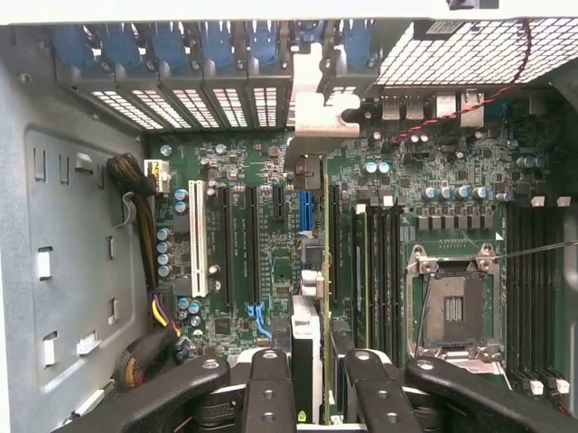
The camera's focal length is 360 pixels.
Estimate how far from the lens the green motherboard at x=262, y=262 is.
0.274 meters
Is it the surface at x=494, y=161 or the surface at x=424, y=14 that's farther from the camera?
The surface at x=494, y=161
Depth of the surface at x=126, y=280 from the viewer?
0.237 meters
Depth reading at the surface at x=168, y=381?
0.093 meters
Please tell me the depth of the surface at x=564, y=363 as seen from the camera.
0.282 meters
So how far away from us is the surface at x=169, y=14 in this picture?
0.121 meters
